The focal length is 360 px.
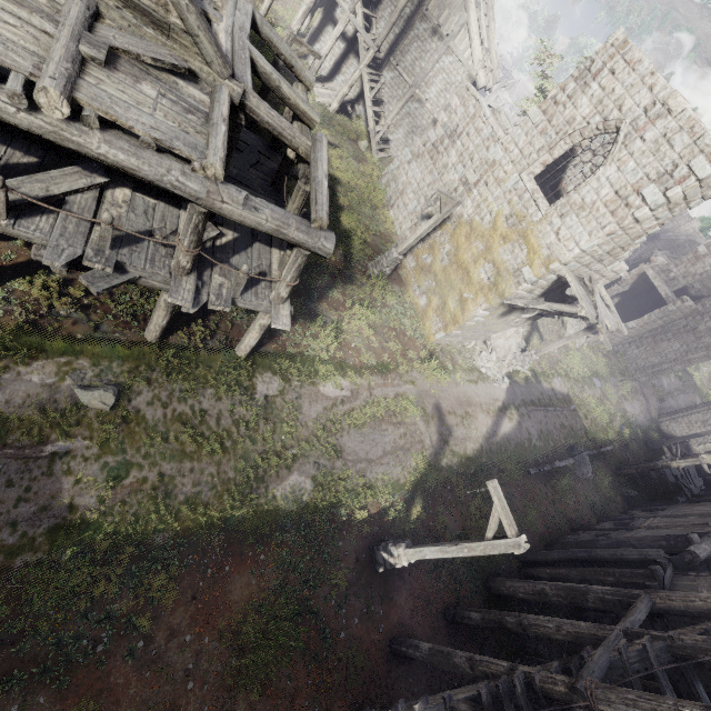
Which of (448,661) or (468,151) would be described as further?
(468,151)

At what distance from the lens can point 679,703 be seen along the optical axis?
216 inches

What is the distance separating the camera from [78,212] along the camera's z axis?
7.18 meters

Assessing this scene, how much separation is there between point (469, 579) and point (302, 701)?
6771 millimetres

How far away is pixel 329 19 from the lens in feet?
75.6

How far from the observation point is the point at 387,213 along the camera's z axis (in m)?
20.8

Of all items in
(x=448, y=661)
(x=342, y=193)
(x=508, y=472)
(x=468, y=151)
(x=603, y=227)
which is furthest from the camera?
(x=342, y=193)

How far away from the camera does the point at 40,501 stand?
273 inches

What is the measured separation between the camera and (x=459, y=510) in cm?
1374

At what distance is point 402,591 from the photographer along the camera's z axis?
10.9m

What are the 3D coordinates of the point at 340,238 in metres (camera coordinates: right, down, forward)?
(-0.75, -5.84, 17.70)

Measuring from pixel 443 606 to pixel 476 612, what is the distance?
1.21m

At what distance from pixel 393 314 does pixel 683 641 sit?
13.2 meters

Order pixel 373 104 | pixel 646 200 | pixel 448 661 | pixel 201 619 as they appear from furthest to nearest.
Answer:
pixel 373 104, pixel 646 200, pixel 448 661, pixel 201 619

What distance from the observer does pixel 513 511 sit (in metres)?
15.5

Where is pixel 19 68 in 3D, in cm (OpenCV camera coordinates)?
(-468, -400, 495)

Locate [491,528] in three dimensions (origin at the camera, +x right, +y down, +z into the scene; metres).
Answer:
(3.15, 4.00, 8.23)

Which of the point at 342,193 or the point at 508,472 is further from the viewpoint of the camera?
the point at 342,193

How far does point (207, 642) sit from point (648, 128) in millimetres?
18618

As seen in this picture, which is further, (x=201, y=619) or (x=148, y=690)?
(x=201, y=619)

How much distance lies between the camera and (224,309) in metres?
8.59

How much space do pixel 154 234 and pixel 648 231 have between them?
15953 millimetres

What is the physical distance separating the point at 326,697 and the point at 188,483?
599 cm
